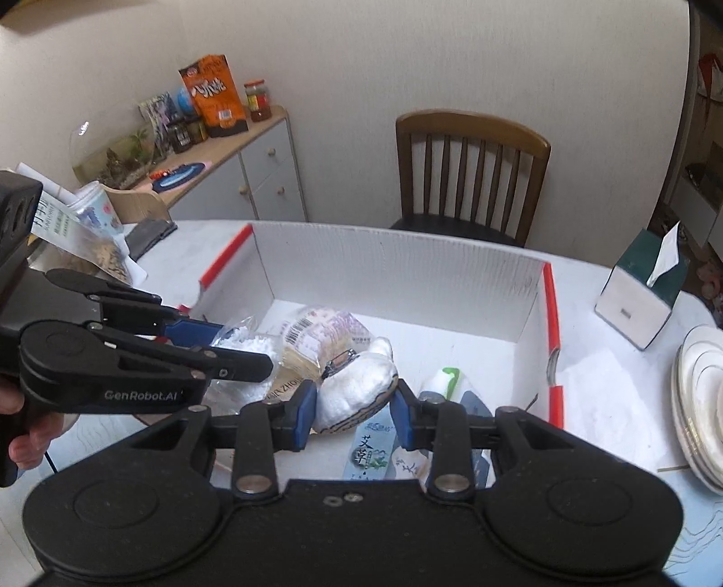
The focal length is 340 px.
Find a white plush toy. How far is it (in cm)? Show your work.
Position in the image: (350, 396)
Edge pixels: (339, 370), (374, 413)
Size in pixels = sqrt((374 - 339)**2 + (413 - 370)**2) = 55 px
Real size ~ 2.3 cm
Distance from the camera = focal length * real size / size in pixels = 340 * 2.3 / 55 = 14.2 cm
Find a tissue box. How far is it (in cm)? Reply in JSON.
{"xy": [636, 308], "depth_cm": 27.3}
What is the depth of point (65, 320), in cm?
11.8
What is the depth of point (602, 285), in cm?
35.9
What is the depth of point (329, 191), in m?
1.15
